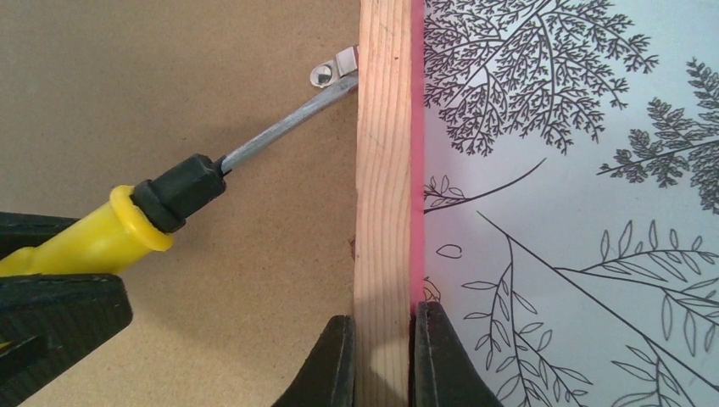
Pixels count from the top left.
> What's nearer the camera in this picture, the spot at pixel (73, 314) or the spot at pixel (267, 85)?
the spot at pixel (73, 314)
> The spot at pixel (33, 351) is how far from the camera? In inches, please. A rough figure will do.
approximately 3 inches
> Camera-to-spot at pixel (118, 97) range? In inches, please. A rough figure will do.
approximately 6 inches
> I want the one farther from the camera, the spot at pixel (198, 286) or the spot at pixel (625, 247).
the spot at pixel (198, 286)
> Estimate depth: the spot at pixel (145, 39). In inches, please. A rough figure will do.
approximately 5 inches
